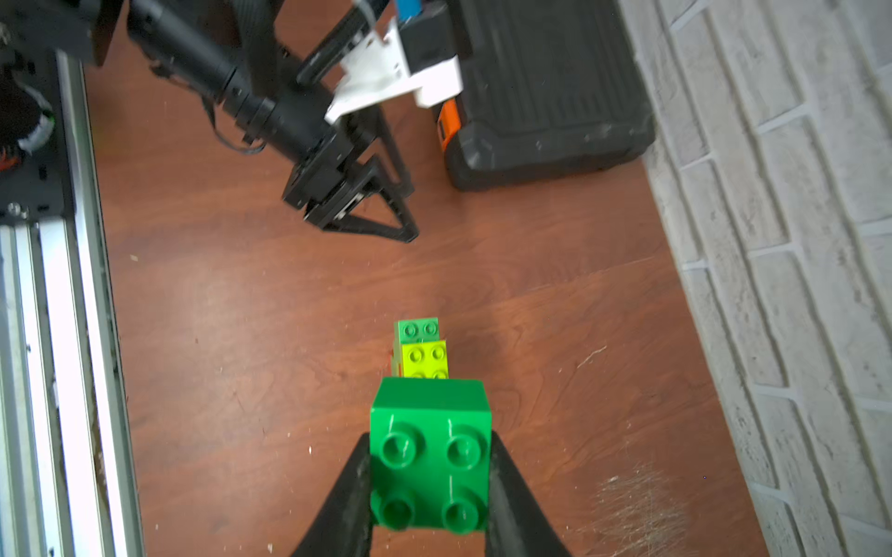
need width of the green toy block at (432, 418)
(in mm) 32 mm
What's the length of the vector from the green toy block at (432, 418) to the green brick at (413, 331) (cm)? 16 cm
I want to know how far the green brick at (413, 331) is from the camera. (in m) 0.24 m
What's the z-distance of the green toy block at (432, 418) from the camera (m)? 0.08 m
